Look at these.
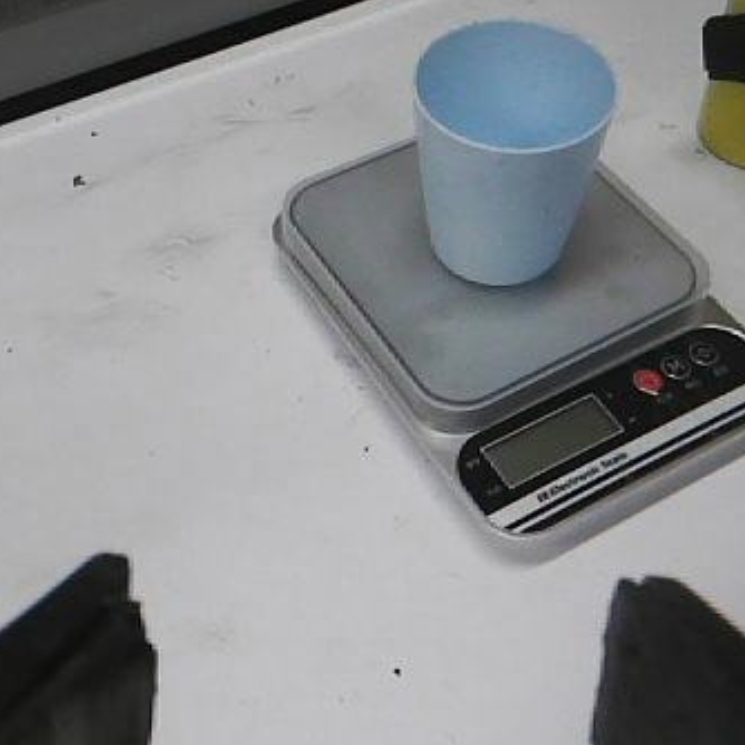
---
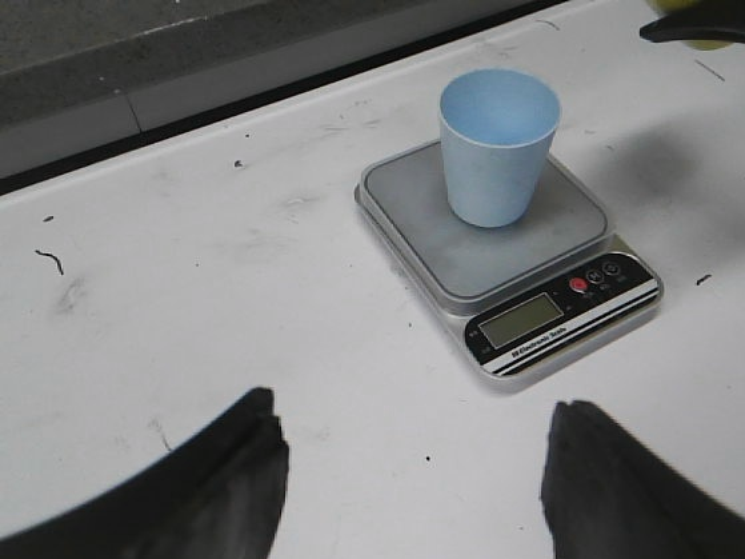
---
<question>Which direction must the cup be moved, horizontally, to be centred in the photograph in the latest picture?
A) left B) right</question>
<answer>A</answer>
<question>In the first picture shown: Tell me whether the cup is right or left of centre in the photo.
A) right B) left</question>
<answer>A</answer>
